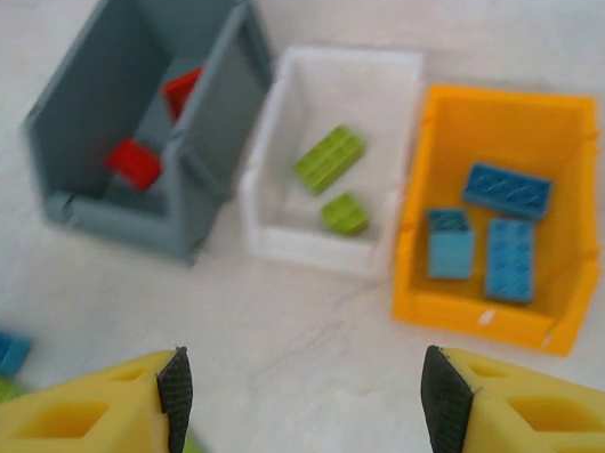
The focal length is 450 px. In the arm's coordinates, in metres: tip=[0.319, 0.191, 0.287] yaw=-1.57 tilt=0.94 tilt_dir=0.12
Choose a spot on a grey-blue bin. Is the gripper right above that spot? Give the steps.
Grey-blue bin: pixel (88, 99)
Going straight down, the gripper lands at: (365, 414)
Error right in the image ~ -0.235 m
Error up in the image ~ 0.267 m
Image right, in the arm's axes = (cos(yaw), sin(yaw)) = (cos(-1.57), sin(-1.57)) = (0.001, -1.000)
Image up, in the arm's axes = (-sin(yaw), cos(yaw)) = (1.000, 0.001)
Move = error right * image right + error up * image up = -0.235 * (0.001, -1.000) + 0.267 * (1.000, 0.001) = (0.267, 0.235) m
New position = tip + move = (0.319, 0.191) + (0.267, 0.235) = (0.586, 0.426) m
Length of the move = sqrt(0.267**2 + 0.235**2) = 0.356 m
Lined up (within 0.02 m)? 0.356 >= 0.02, so no
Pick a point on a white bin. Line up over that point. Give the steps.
White bin: pixel (315, 242)
Going straight down, the gripper lands at: (365, 414)
Error right in the image ~ -0.028 m
Error up in the image ~ 0.122 m
Image right, in the arm's axes = (cos(yaw), sin(yaw)) = (cos(-1.57), sin(-1.57)) = (0.001, -1.000)
Image up, in the arm's axes = (-sin(yaw), cos(yaw)) = (1.000, 0.001)
Move = error right * image right + error up * image up = -0.028 * (0.001, -1.000) + 0.122 * (1.000, 0.001) = (0.122, 0.028) m
New position = tip + move = (0.319, 0.191) + (0.122, 0.028) = (0.441, 0.219) m
Length of the move = sqrt(0.122**2 + 0.028**2) = 0.125 m
Lined up already (within 0.02 m)? 0.125 >= 0.02, so no
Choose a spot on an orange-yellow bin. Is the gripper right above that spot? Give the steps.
Orange-yellow bin: pixel (475, 317)
Going straight down, the gripper lands at: (365, 414)
Error right in the image ~ 0.081 m
Error up in the image ~ 0.058 m
Image right, in the arm's axes = (cos(yaw), sin(yaw)) = (cos(-1.57), sin(-1.57)) = (0.001, -1.000)
Image up, in the arm's axes = (-sin(yaw), cos(yaw)) = (1.000, 0.001)
Move = error right * image right + error up * image up = 0.081 * (0.001, -1.000) + 0.058 * (1.000, 0.001) = (0.058, -0.081) m
New position = tip + move = (0.319, 0.191) + (0.058, -0.081) = (0.377, 0.110) m
Length of the move = sqrt(0.058**2 + (-0.081)**2) = 0.100 m
Lined up (within 0.02 m)? 0.100 >= 0.02, so no
